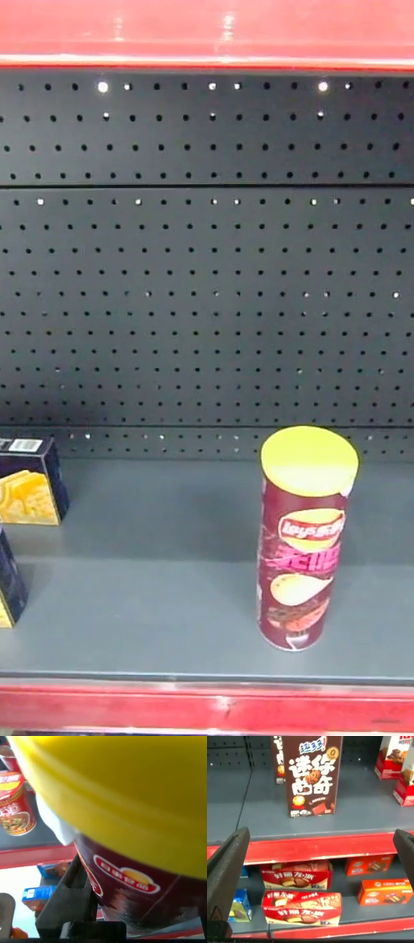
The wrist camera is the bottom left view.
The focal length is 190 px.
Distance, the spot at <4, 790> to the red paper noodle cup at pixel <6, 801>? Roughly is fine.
Around 2cm
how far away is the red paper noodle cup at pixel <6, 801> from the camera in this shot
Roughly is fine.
Around 34cm
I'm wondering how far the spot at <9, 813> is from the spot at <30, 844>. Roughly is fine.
Around 7cm
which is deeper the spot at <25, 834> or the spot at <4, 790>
The spot at <25, 834>
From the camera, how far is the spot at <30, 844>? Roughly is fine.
Around 39cm
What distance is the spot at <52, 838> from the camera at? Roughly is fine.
Around 39cm
